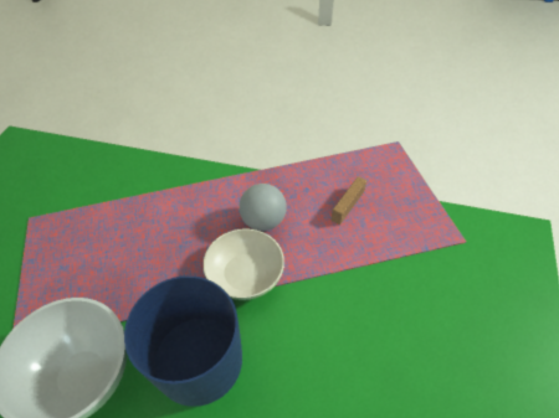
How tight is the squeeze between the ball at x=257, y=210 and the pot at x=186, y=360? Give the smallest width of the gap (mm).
130 mm
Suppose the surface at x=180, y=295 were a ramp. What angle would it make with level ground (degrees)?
88°
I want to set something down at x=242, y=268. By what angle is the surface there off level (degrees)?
0°
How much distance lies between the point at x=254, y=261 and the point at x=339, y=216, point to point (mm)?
137 mm
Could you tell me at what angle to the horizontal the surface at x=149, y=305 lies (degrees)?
88°
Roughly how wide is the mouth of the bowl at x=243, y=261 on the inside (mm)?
101 mm
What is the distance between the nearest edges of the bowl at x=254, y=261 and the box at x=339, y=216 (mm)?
97 mm
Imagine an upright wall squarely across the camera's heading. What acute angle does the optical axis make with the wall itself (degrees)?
40°
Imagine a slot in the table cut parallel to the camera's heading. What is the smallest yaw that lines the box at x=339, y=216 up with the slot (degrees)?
34°
